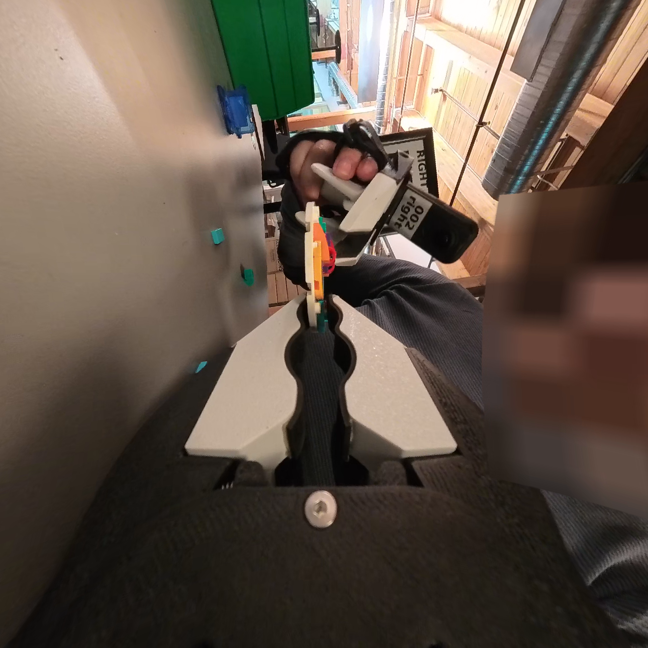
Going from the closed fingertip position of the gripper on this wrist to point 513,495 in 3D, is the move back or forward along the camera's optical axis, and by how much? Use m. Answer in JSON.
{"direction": "back", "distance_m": 0.096}

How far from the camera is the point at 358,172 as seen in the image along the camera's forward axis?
19.8 cm

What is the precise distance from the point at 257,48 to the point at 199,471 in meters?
0.442

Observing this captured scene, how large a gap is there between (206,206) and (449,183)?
15.905 feet

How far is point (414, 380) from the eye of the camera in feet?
0.272

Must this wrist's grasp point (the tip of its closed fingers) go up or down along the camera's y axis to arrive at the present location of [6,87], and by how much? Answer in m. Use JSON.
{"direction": "up", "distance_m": 0.033}

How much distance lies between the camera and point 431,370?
0.086 m

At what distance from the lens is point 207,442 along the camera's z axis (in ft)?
0.214

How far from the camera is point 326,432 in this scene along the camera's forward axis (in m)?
0.247

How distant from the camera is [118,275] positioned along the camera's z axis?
0.080 metres

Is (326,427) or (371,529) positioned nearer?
(371,529)

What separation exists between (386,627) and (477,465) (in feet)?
0.120

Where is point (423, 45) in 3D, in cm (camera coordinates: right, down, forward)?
(171.1, -480.3, 468.1)

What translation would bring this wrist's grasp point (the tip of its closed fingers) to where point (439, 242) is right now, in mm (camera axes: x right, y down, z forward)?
(113, -64, 113)

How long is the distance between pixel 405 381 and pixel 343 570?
5.0cm

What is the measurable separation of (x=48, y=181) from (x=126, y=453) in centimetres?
6.5

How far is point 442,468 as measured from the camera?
6.1 centimetres

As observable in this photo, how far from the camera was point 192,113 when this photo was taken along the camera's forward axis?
171 mm

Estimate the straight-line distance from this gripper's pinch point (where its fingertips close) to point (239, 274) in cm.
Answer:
10.2

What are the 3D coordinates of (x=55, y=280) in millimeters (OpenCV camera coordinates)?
(-59, -9, 60)

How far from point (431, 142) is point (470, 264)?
4.215 meters

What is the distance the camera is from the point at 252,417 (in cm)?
7.1

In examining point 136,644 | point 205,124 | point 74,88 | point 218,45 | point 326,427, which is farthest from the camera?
point 218,45

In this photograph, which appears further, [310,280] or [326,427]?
[326,427]

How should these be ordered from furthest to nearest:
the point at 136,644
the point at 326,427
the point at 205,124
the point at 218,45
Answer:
1. the point at 218,45
2. the point at 326,427
3. the point at 205,124
4. the point at 136,644

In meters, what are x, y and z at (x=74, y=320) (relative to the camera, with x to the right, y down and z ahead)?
(-0.058, -0.001, 0.063)

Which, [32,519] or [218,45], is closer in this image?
[32,519]
